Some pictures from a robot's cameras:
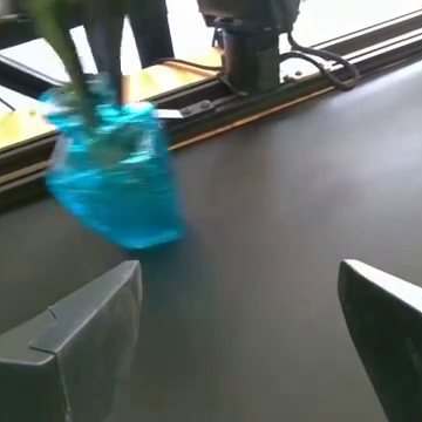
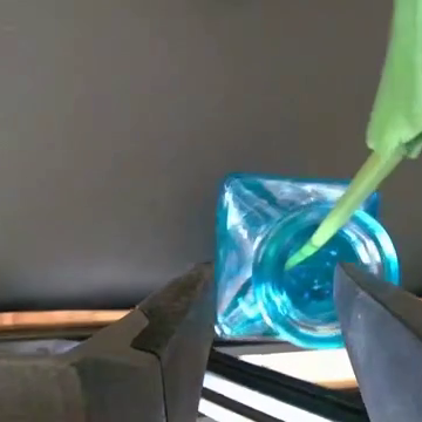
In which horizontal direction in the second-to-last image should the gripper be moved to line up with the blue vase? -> left
